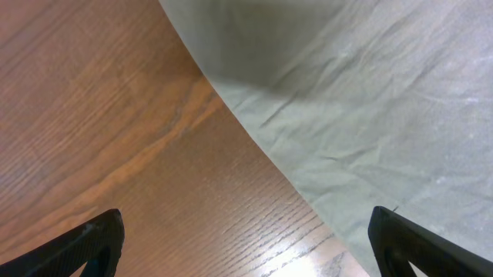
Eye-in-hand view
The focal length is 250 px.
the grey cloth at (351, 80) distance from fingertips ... 6.6 inches.
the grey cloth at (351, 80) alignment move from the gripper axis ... 3.5 inches to the right and 1.1 inches up.
